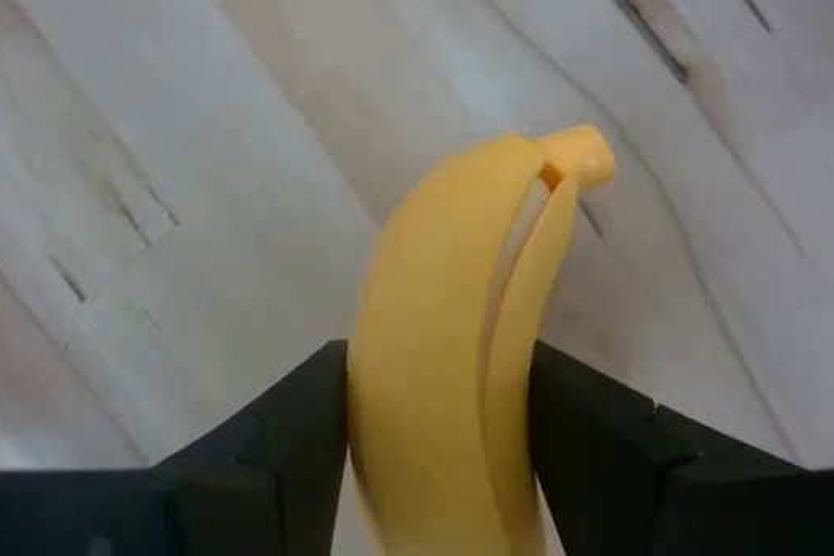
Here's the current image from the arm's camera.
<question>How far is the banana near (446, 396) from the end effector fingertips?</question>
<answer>2.8cm</answer>
